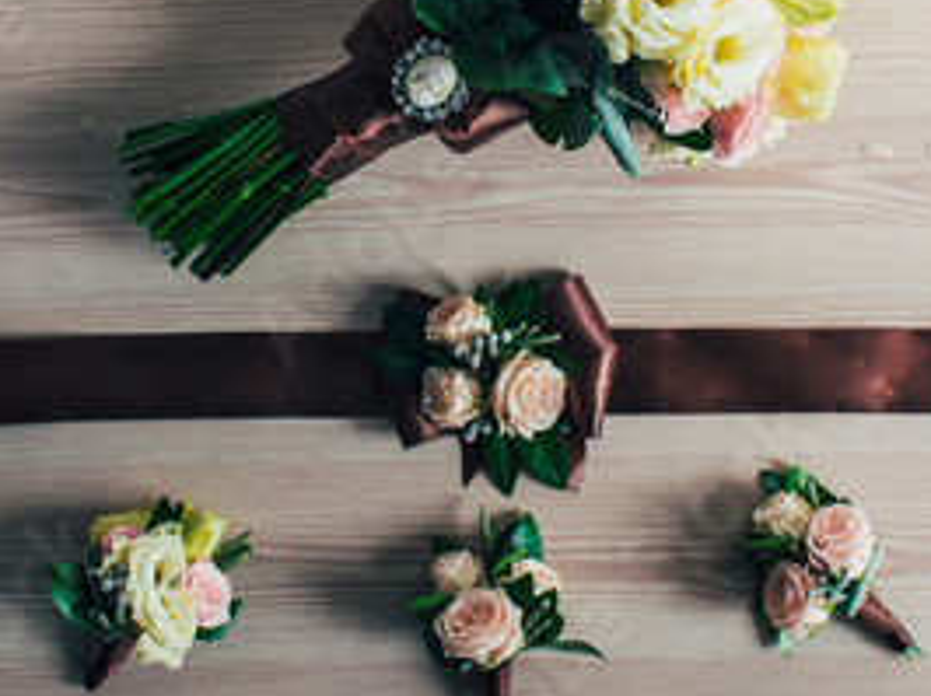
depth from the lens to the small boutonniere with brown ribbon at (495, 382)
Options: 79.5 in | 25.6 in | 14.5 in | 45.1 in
25.6 in
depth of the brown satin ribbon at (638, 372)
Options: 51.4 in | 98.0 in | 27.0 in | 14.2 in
27.0 in
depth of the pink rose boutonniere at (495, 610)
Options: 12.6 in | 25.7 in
25.7 in
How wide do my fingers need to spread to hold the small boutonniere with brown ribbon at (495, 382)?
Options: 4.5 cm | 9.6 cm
9.6 cm
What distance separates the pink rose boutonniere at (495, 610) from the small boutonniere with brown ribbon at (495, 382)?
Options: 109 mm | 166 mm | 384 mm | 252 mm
109 mm
